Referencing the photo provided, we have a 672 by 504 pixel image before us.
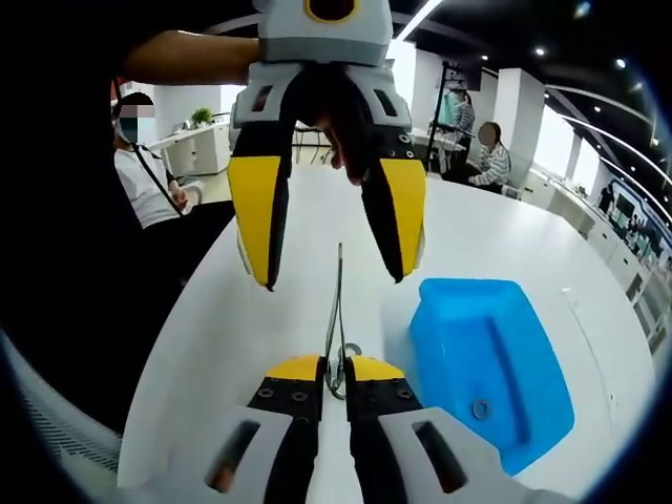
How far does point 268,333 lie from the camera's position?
0.18 m

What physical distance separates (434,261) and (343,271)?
0.409 ft

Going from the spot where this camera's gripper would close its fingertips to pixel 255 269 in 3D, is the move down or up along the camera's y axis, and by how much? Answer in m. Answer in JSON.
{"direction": "up", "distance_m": 0.058}

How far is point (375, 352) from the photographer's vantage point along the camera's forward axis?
0.17m

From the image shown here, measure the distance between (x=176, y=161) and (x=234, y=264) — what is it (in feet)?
11.76

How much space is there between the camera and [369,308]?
0.21 m

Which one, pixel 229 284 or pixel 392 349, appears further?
pixel 229 284

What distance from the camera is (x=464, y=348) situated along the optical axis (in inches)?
6.80

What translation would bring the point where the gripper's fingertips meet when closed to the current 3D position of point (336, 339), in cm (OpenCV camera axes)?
(-0.5, 1.0, 5.6)

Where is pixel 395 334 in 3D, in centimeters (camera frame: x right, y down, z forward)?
(5.3, 7.1, 18.9)

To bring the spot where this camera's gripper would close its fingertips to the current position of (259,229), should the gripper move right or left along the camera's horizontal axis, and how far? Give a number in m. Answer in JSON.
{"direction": "left", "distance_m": 0.030}

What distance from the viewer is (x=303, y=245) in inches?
11.21

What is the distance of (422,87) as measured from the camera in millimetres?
2949

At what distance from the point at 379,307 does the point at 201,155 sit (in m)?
3.41

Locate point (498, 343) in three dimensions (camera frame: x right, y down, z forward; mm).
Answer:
(166, 90, 171)

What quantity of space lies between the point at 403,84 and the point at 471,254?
421.4 cm

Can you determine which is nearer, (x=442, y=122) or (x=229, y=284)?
(x=229, y=284)

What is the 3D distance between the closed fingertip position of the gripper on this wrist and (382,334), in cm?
7.4

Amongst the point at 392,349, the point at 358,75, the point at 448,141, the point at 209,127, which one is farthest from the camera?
the point at 209,127

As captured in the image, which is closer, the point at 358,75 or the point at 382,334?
the point at 358,75

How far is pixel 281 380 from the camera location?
0.253ft

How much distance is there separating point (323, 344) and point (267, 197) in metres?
0.14

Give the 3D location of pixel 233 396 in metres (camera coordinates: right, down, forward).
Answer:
(-0.079, 0.106, 0.131)

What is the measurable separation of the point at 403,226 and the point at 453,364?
153 mm

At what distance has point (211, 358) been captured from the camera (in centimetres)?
15.2

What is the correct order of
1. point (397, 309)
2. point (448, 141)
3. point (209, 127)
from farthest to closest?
1. point (209, 127)
2. point (448, 141)
3. point (397, 309)

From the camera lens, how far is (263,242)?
71 millimetres
